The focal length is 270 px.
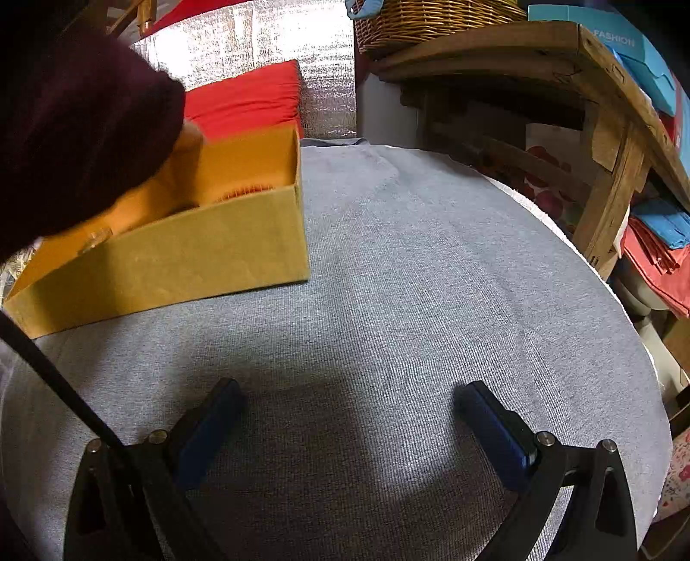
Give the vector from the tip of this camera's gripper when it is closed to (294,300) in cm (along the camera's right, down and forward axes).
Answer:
(-3.2, -3.8, 2.1)

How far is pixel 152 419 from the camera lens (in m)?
0.093

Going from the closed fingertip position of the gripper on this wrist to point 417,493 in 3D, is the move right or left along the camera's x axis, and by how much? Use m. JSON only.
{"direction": "right", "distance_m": 0.024}

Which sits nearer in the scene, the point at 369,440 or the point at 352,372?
the point at 369,440

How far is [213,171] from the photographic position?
0.272 metres

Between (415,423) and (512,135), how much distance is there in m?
0.749

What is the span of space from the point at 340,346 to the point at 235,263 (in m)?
0.077

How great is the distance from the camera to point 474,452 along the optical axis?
0.282 ft

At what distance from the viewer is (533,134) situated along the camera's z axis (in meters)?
0.426

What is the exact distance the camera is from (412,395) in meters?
0.107

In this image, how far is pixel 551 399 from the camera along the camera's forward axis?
0.097 m

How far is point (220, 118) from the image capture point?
566 mm

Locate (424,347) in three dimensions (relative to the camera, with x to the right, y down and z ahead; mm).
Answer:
(37, 21, 124)

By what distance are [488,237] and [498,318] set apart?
0.095 m

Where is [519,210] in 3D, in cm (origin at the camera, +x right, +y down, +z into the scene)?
(20.2, -11.1, 25.3)

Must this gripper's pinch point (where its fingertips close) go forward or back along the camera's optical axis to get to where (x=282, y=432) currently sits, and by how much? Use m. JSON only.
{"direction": "back", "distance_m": 0.034}

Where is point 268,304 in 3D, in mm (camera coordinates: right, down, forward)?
(-47, 0, 149)

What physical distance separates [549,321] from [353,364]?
12.7 centimetres

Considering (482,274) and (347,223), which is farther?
(347,223)

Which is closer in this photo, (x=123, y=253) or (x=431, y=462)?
(x=431, y=462)

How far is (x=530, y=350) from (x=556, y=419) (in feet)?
0.138

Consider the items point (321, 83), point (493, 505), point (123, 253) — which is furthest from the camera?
point (321, 83)

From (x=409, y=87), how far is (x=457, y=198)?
77.3 centimetres

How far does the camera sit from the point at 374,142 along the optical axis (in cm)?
84.4

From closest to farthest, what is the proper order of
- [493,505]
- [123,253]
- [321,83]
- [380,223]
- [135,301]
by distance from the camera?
[493,505] < [123,253] < [135,301] < [380,223] < [321,83]

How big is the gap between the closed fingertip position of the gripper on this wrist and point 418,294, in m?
0.062

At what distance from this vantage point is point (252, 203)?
0.121 m
